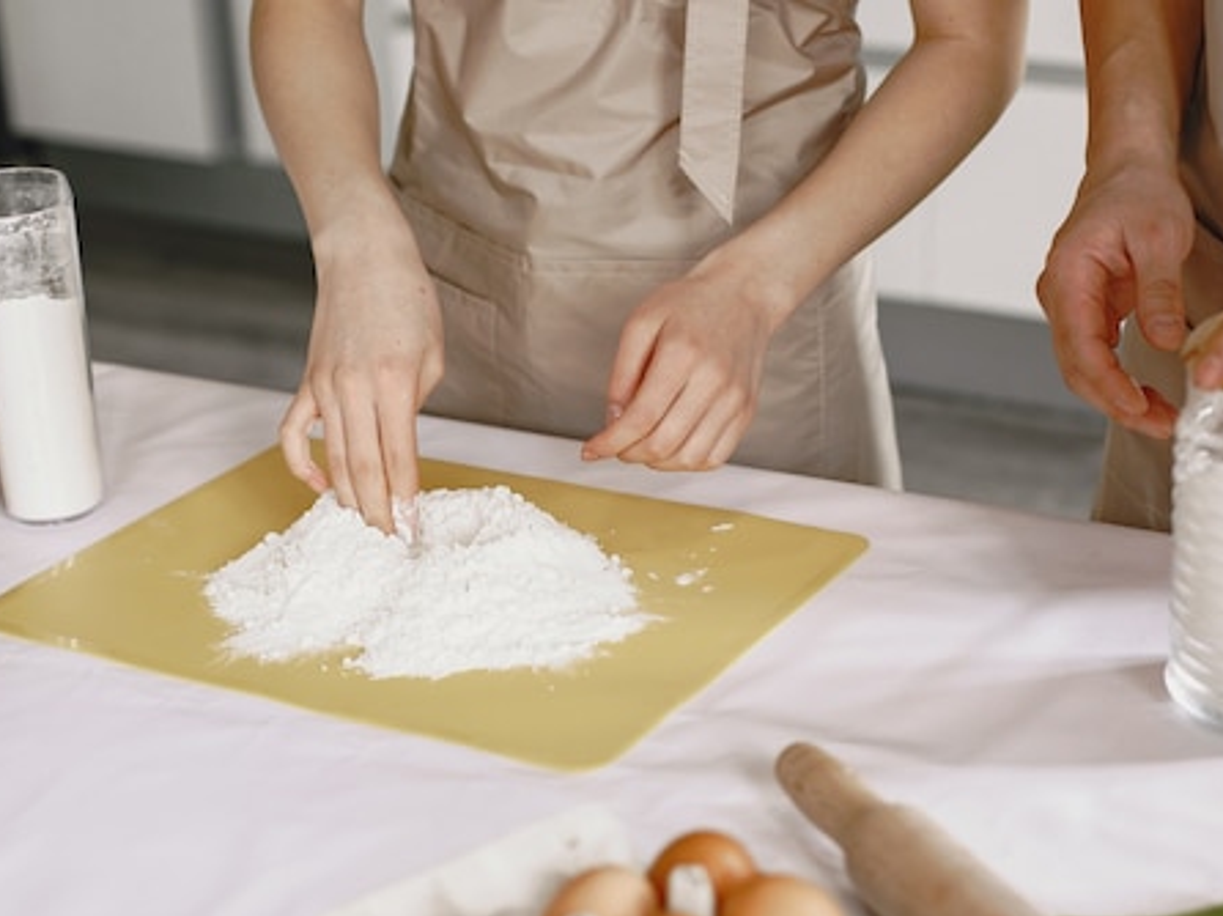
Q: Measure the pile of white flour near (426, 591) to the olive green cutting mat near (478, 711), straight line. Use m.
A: 0.11 m
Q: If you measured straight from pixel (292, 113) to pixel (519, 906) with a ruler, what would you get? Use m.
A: 0.70 m
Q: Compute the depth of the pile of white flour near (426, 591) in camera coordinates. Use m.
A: 1.48 m
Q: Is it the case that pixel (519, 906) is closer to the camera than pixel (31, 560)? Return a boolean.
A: true
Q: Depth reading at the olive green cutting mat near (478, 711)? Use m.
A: 1.39 m
